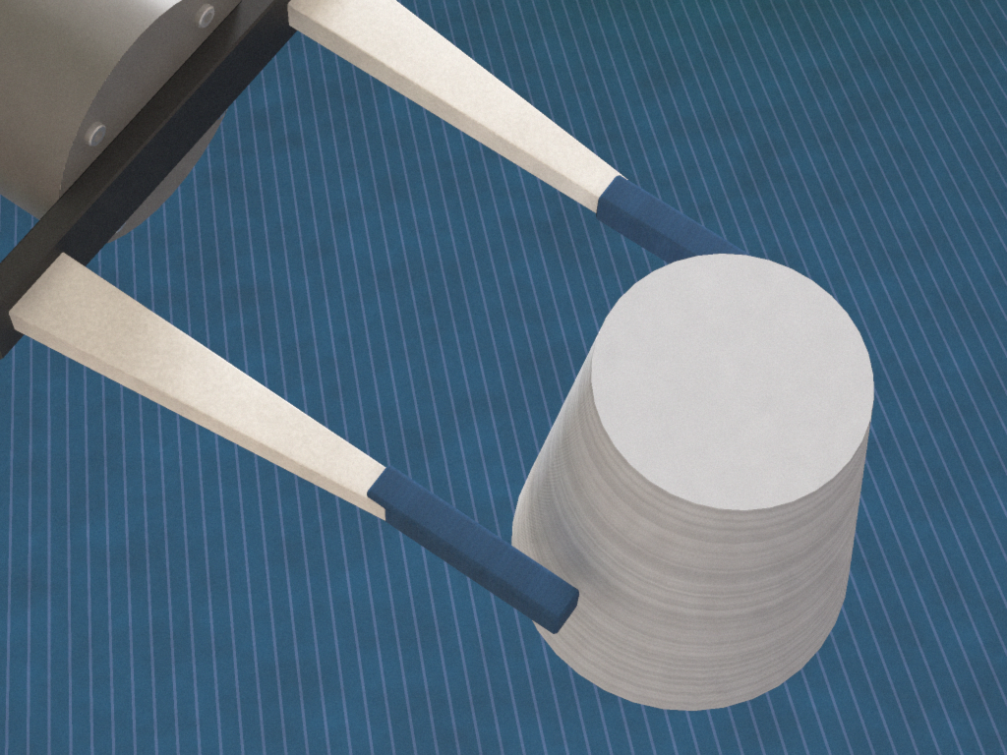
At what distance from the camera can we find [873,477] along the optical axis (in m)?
1.94

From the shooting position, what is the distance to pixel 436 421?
2.01 metres

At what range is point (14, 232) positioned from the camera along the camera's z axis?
7.337 ft

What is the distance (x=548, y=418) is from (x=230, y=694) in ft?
1.36

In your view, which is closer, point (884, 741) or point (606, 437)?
point (606, 437)

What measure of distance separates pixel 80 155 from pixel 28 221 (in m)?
1.87

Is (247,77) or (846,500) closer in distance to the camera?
(846,500)

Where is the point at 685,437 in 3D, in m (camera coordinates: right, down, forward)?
(0.031, 0.010, 0.374)

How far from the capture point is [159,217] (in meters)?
2.25

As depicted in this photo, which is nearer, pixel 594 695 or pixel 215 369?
pixel 215 369

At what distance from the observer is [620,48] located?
245.9cm

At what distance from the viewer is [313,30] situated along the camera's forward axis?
455mm

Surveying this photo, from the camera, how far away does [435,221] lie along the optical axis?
7.323ft

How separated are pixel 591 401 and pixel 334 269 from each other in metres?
1.81

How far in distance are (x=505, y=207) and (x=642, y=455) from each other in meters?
1.88

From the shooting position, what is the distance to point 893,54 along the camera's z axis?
243.6 cm

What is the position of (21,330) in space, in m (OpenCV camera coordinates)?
(-0.094, -0.009, 0.425)
